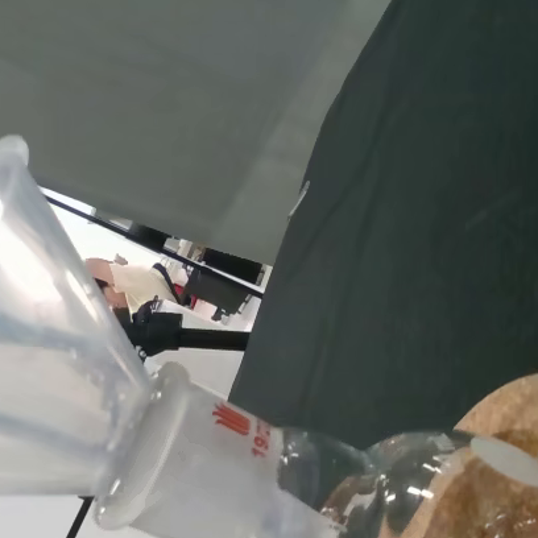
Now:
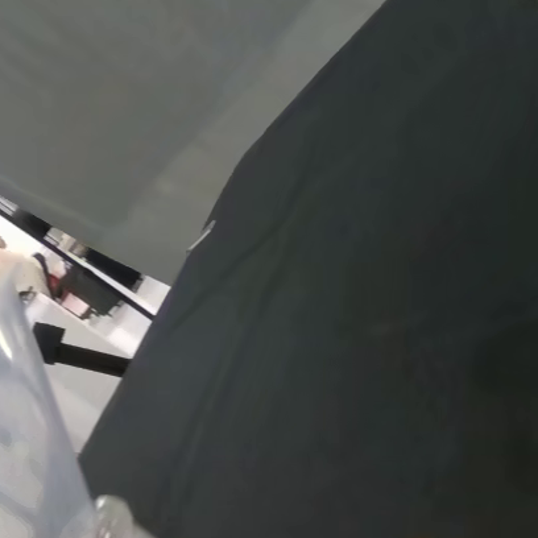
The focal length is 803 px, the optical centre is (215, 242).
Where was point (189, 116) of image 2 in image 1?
[274, 95]
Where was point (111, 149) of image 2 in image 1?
[205, 145]
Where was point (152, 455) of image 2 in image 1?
[280, 410]
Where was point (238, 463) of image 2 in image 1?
[357, 391]
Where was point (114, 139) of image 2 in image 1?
[205, 134]
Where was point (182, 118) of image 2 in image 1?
[268, 98]
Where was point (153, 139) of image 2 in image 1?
[243, 126]
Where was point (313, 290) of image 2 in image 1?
[407, 209]
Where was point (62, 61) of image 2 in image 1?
[141, 69]
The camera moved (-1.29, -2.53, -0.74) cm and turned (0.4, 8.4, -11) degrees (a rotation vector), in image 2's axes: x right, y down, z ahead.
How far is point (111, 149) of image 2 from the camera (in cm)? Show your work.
In image 1: (205, 145)
Lens distortion: small
Without the rotation = (205, 145) rotated by (-0.4, -8.4, 11) degrees = (105, 138)
Disparity in y = 138 - 149 = -11 px
Pixels from centre = 138 - 242 = -104 px
Depth = (focal length * move down - pixels from centre * move ahead) / disparity = (803 * (-2.53) - (-104) * (-0.74)) / (-11) = (-2031.59 - 76.96) / (-11) = -2108.55 / (-11) = 191.7 cm
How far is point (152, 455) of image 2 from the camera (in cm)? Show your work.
In image 1: (280, 410)
Lens distortion: small
Without the rotation = (280, 410) rotated by (-0.4, -8.4, 11) degrees = (129, 414)
Disparity in y = 414 - 455 = -41 px
Pixels from centre = 414 - 242 = 172 px
Depth = (focal length * move down - pixels from centre * move ahead) / disparity = (803 * (-2.53) - 172 * (-0.74)) / (-41) = (-2031.59 - (-127.28)) / (-41) = -1904.31 / (-41) = 46.4 cm
